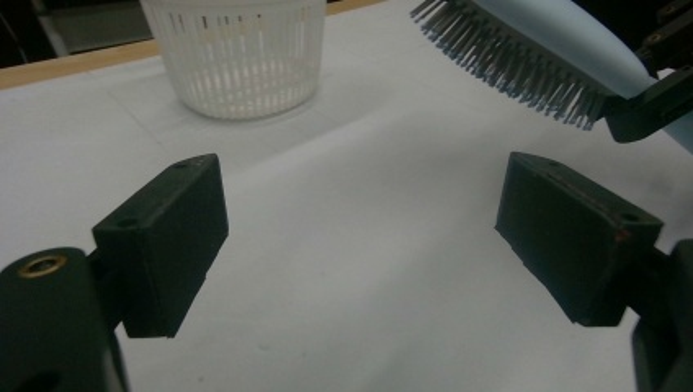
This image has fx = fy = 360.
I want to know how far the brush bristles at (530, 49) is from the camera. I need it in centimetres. 15.5
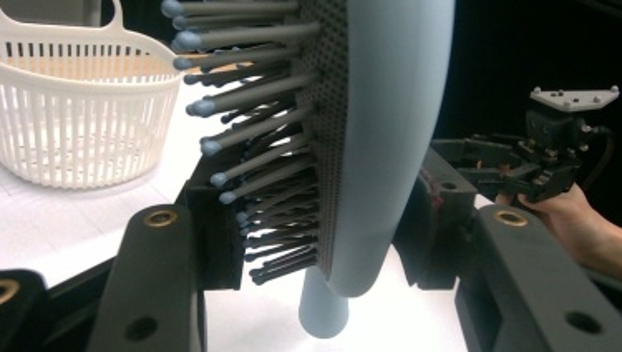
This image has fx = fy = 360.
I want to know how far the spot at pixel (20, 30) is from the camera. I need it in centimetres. 25.0
